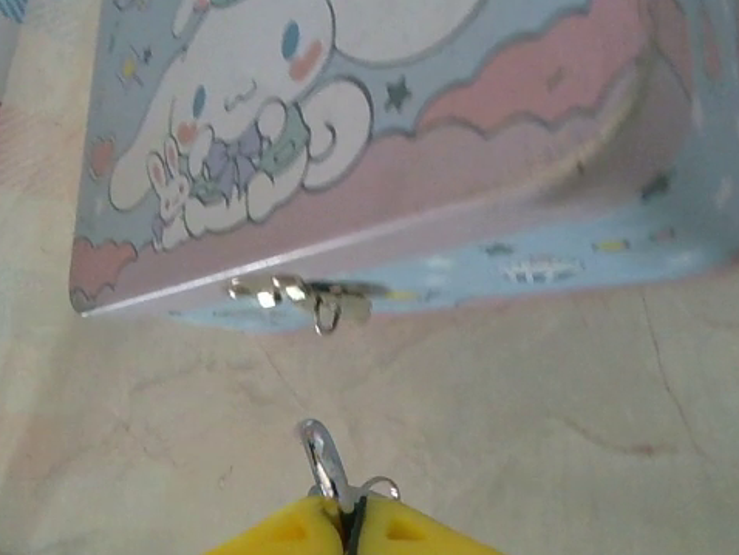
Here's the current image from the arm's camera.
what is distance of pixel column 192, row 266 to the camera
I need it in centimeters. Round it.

The camera is 14 cm from pixel column 192, row 266.

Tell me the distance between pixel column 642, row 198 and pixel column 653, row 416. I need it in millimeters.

64 mm or so.

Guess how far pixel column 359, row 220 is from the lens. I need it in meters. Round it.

It's 0.10 m away.

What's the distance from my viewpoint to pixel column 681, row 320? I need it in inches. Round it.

5 in or so.

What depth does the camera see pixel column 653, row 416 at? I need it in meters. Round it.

Maybe 0.13 m.

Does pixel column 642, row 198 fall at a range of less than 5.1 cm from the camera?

no

